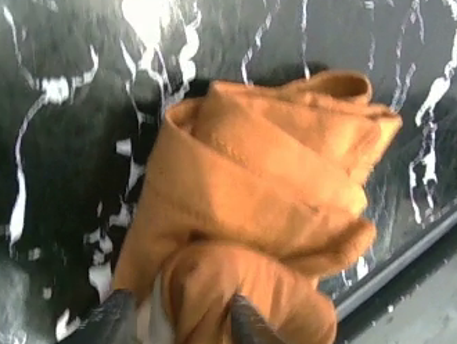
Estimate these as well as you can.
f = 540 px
how far till the fingertips are even with the brown cloth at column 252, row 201
In inches, please. Just the number.
=> 0.9
Relative to the TCP, is the brown cloth off to the right?
=> Yes
